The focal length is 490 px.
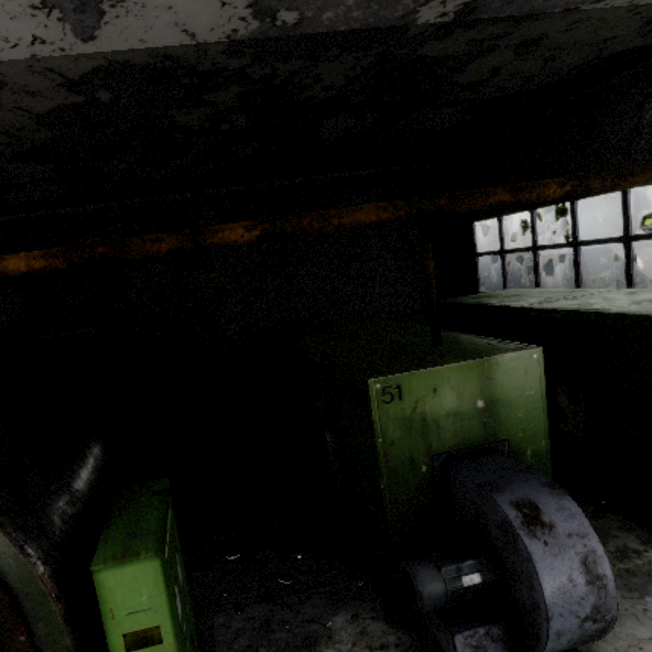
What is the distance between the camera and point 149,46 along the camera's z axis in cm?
529

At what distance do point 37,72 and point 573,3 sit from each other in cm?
648

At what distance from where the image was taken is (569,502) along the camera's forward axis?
183 inches

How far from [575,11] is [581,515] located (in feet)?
20.1

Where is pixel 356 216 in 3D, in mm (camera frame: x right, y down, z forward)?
(155, -638, 2955)

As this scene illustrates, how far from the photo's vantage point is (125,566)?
316cm

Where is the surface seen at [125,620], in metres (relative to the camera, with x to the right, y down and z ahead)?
(-1.42, 2.08, 3.19)

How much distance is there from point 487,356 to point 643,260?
16.0 m

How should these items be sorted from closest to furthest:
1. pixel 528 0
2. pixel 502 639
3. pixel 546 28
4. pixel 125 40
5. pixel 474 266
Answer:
pixel 502 639 → pixel 125 40 → pixel 528 0 → pixel 546 28 → pixel 474 266

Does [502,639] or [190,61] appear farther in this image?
[190,61]

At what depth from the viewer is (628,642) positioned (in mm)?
5310

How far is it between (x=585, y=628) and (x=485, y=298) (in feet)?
24.7

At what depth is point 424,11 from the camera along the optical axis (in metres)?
5.90

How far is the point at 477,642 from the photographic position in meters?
4.60

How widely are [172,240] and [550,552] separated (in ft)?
13.1

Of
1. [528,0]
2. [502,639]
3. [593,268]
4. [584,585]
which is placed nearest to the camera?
[584,585]

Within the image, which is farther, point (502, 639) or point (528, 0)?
point (528, 0)

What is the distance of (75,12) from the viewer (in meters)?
4.39

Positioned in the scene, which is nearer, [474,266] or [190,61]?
[190,61]

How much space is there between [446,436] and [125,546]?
11.5ft

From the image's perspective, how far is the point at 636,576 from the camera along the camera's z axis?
20.7ft

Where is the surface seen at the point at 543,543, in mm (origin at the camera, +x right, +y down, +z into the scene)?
(1802, 1861, 4338)

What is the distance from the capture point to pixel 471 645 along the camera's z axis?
4.58m
